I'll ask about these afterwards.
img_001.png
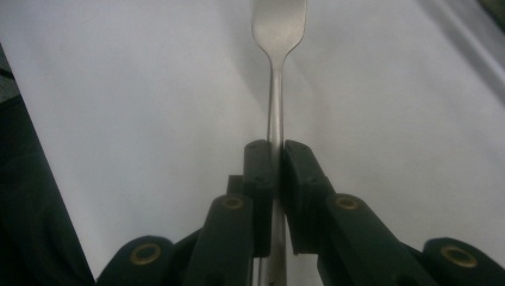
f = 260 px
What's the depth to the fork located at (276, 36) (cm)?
9.2 centimeters.

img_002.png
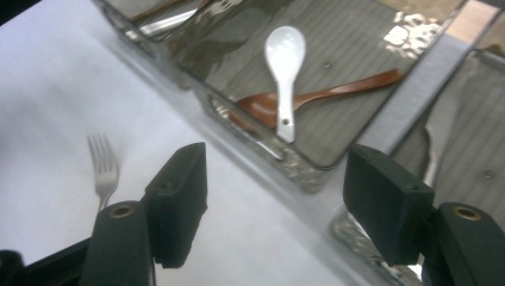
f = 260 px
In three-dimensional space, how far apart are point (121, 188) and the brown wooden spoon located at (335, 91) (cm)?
23.6 centimeters.

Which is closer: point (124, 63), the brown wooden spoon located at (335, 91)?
The brown wooden spoon located at (335, 91).

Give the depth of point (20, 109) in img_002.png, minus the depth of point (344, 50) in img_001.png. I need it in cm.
16.5 centimeters.

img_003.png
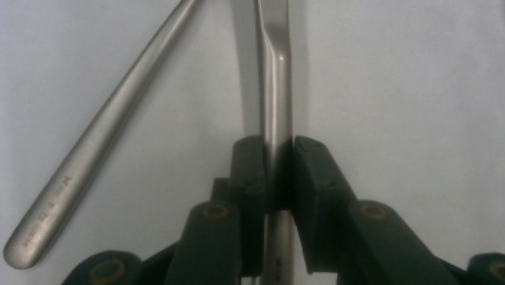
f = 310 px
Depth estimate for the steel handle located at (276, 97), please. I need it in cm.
10.0 centimeters.

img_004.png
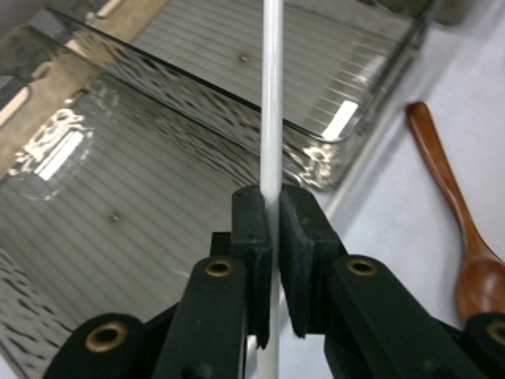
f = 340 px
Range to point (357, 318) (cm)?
5.7 centimeters.

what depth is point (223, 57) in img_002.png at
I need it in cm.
30.9 centimeters.

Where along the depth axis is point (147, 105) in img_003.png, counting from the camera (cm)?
11.5 centimeters.

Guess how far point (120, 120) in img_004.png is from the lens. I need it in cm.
30.0 centimeters.

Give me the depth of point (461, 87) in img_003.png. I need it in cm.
12.2 centimeters.

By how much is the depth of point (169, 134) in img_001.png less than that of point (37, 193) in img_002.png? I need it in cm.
11.6 centimeters.

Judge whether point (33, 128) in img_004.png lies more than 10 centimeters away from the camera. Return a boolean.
True

